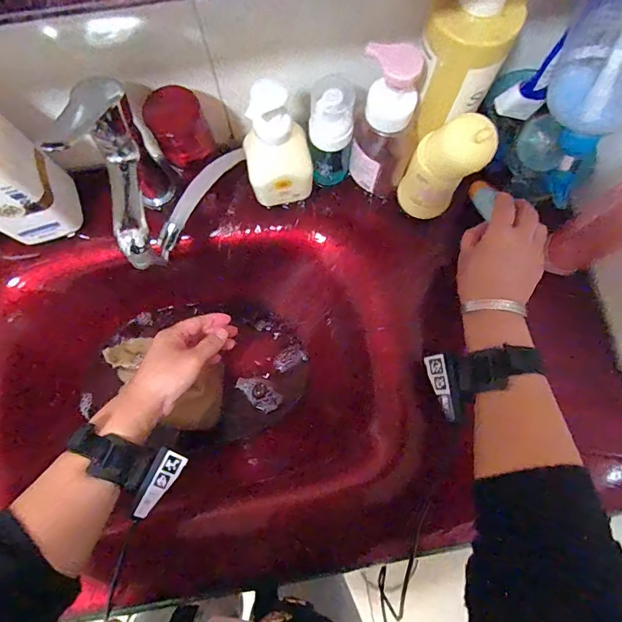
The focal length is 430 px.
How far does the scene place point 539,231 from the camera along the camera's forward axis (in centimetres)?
40.0

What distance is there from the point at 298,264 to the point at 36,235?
1.052ft

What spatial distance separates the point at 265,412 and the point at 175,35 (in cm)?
42.7

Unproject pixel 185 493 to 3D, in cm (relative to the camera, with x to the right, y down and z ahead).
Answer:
(-14.8, 21.5, 50.6)

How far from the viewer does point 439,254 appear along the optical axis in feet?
1.78

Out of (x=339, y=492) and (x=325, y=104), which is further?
(x=339, y=492)

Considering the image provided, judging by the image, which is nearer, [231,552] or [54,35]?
[54,35]

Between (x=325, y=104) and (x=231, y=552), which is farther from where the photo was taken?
(x=231, y=552)

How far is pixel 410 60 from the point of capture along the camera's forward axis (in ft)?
1.19

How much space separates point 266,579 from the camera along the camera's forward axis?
0.45 m

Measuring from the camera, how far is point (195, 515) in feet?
1.61

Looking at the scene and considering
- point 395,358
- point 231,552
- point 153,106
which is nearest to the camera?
point 153,106

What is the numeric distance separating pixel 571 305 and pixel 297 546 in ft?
1.39

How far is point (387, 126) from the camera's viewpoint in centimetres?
42.0

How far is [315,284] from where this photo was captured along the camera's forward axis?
0.58m

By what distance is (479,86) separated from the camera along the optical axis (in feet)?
1.29

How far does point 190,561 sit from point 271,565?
0.09m

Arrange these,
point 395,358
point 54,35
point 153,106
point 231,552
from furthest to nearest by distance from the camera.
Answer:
1. point 395,358
2. point 231,552
3. point 153,106
4. point 54,35

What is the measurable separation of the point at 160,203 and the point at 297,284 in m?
0.20

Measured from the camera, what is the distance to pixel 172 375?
42.6 cm

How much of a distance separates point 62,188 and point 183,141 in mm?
179

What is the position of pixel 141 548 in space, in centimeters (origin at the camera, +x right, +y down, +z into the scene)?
(-18.4, 25.8, 46.5)

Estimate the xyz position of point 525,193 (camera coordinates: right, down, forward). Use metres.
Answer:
(0.241, -0.132, 0.481)
